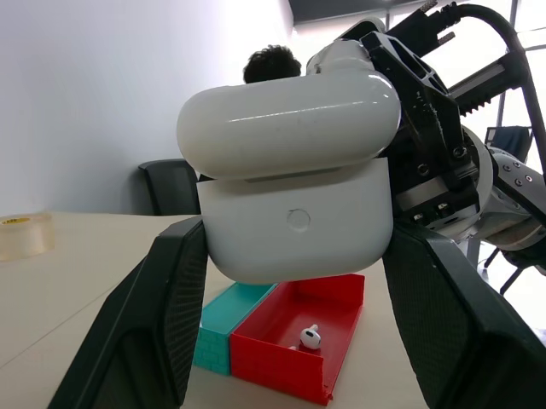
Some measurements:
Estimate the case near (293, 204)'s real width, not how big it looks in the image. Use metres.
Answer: 0.027
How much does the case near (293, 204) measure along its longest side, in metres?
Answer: 0.049
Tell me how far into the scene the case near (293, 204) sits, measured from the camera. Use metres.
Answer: 0.085
